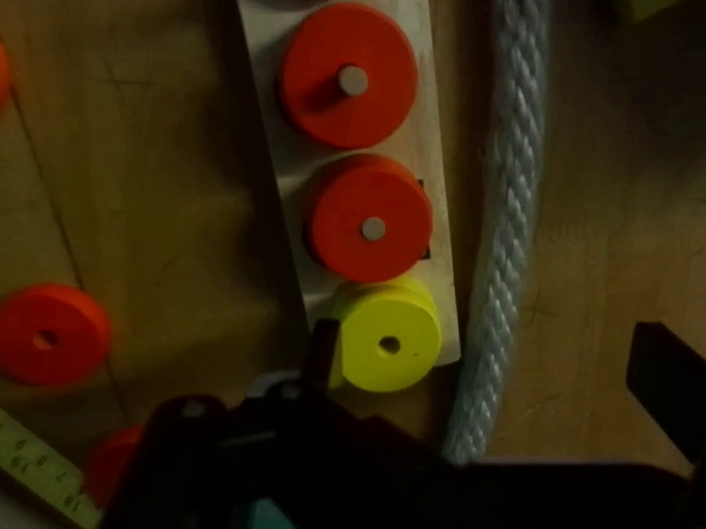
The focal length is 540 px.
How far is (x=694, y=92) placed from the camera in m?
0.18

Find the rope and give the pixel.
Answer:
(513, 183)

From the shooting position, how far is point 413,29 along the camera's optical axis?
15.1cm

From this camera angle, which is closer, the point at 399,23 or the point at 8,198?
the point at 399,23

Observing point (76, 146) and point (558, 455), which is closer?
point (76, 146)

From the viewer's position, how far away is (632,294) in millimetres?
212

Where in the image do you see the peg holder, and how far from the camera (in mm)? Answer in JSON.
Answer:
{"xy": [295, 175], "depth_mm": 171}

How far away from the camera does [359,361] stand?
17.7 cm

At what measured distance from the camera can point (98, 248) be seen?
0.615ft

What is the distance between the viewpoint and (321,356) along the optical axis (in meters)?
0.13

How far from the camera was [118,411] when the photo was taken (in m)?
0.21

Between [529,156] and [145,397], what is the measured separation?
166 mm

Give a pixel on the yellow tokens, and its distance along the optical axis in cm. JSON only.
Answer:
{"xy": [388, 316], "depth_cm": 17.2}

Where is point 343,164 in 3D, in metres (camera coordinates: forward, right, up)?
(0.161, -0.003, 0.030)

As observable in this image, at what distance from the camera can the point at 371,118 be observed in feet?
0.47

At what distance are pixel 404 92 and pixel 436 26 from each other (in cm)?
4.0

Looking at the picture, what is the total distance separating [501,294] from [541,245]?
0.090 ft

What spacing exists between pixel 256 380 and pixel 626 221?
0.508 feet

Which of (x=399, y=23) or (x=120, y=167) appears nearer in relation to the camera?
(x=399, y=23)

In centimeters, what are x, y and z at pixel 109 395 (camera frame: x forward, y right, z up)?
(21.0, -9.1, -5.0)
